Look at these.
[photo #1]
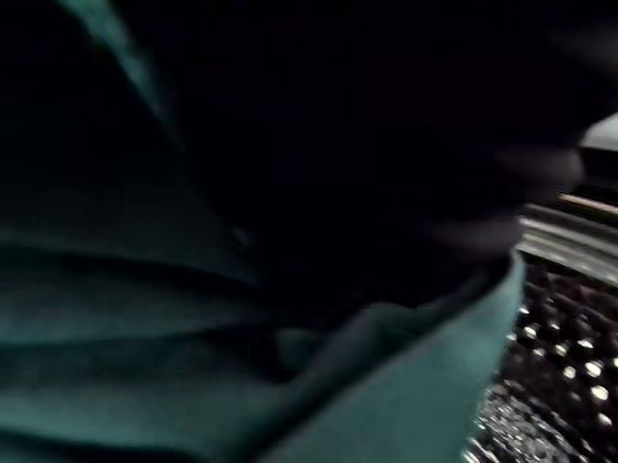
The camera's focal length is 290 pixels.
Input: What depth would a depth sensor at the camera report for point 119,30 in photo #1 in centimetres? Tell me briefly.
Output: Looks like 7.8 centimeters.
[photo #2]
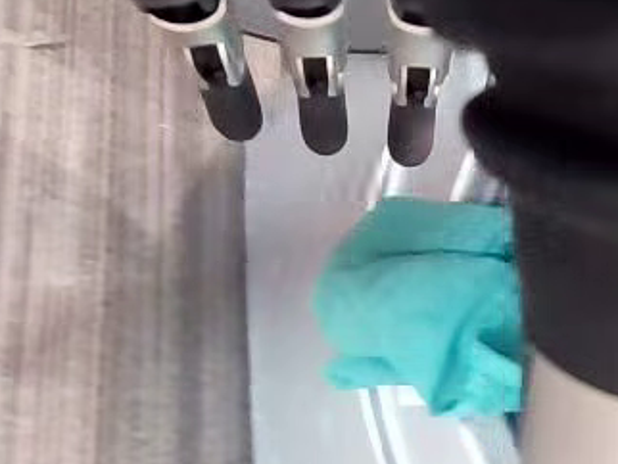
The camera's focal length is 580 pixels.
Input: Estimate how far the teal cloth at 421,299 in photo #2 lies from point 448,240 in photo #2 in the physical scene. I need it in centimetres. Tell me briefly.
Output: Estimated: 3.9 centimeters.
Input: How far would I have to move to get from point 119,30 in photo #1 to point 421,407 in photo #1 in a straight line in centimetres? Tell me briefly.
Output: Around 12.3 centimeters.
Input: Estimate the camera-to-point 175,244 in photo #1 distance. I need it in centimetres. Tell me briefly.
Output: It's about 6.9 centimeters away.
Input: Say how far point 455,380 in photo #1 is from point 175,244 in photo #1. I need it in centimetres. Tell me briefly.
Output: ~7.6 centimeters
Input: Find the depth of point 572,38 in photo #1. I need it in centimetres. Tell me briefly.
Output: Point 572,38 in photo #1 sits about 4.3 centimeters away.
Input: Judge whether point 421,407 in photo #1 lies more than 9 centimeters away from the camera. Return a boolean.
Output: False
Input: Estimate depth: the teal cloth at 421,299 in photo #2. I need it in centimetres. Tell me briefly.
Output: Its depth is about 33.2 centimeters.
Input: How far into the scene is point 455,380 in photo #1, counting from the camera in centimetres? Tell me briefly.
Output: Maybe 7.4 centimeters.
